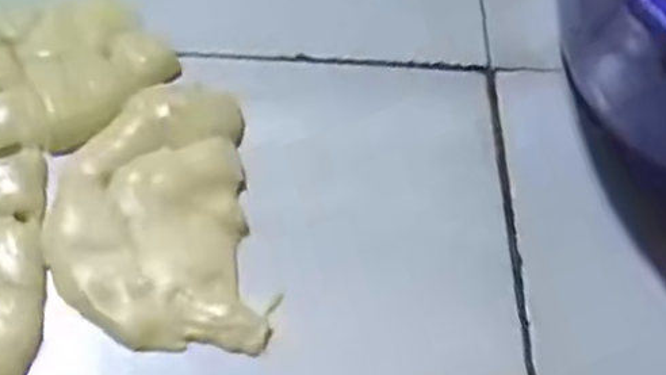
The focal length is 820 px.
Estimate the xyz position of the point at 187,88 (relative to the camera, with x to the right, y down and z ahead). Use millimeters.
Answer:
(-88, -60, 493)

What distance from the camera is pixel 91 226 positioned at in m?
0.43

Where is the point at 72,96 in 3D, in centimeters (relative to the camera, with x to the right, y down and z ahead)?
(-15.1, -5.2, 46.6)

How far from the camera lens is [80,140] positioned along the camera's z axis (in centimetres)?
45.7

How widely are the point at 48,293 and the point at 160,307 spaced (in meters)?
0.06

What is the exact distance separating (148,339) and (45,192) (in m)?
0.10

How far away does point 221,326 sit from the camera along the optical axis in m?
0.41

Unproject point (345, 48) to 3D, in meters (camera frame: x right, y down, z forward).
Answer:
(0.009, -0.106, 0.636)

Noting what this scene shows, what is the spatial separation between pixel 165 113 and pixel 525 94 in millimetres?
221

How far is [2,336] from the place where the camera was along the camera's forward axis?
15.52 inches

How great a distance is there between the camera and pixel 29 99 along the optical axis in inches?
18.30

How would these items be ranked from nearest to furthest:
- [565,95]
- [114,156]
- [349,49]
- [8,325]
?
[8,325], [114,156], [565,95], [349,49]

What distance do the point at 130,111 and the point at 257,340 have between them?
0.504ft

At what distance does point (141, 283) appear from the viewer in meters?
0.42

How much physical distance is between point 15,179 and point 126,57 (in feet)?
0.33

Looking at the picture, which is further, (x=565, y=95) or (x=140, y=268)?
(x=565, y=95)

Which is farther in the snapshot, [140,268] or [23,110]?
[23,110]

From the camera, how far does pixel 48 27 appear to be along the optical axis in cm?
49.3

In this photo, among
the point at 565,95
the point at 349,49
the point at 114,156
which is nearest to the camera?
the point at 114,156

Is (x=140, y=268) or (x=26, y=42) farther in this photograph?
(x=26, y=42)

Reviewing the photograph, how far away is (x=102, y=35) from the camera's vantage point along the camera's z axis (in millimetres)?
494

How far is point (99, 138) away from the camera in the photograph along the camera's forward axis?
458 millimetres

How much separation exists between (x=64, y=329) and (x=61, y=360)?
0.02 m
